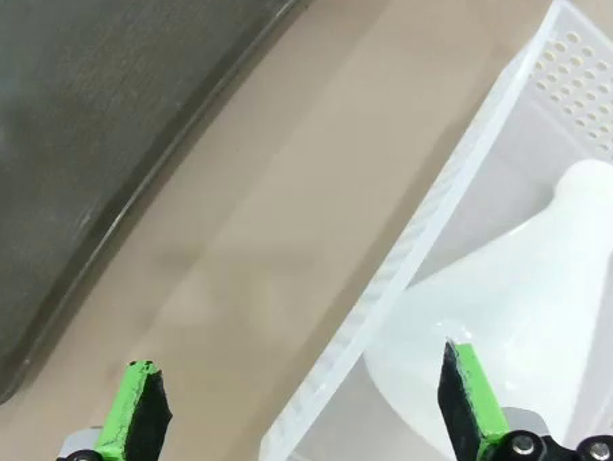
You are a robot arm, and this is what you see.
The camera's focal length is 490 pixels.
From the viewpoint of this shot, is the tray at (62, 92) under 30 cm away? yep
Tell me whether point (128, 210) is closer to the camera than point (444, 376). nope
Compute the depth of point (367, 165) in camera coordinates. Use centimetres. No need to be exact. 27
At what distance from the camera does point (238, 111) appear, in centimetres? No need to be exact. 26
